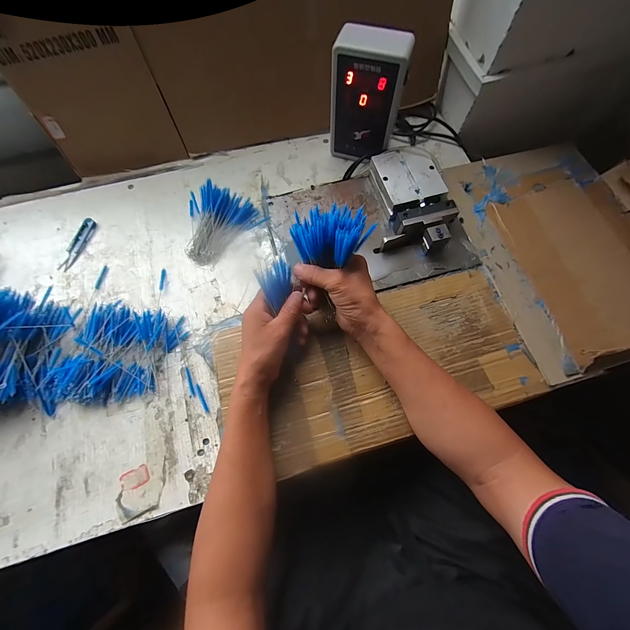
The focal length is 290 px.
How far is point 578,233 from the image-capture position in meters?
0.489

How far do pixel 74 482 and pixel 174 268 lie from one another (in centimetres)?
33.0

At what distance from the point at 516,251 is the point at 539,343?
0.161 metres

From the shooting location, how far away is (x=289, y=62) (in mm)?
512

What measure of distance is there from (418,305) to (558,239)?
0.914 ft

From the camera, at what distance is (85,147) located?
546 millimetres

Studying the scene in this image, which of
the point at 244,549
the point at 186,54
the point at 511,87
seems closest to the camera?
the point at 244,549

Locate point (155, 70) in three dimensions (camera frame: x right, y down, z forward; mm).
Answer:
(-266, -408, 478)

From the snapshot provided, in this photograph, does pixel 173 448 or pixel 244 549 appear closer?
pixel 244 549

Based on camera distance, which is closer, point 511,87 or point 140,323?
point 140,323

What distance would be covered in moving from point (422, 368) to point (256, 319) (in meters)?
0.212

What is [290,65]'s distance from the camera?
515 mm

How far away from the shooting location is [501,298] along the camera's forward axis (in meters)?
0.452

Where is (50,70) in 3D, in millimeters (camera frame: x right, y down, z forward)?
(-426, -393, 461)

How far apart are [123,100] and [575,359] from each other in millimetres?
843

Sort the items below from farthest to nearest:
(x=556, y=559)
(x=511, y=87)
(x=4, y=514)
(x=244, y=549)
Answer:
(x=511, y=87) > (x=4, y=514) > (x=244, y=549) > (x=556, y=559)

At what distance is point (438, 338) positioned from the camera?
17.02 inches

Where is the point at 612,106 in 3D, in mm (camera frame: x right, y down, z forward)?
(713, -501, 688)

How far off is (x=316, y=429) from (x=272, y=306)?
17.9 cm

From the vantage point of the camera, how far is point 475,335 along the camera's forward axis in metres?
0.433

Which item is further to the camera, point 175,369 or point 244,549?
point 175,369

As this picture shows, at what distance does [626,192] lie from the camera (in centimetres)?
50.8

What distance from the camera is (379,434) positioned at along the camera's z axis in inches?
15.26
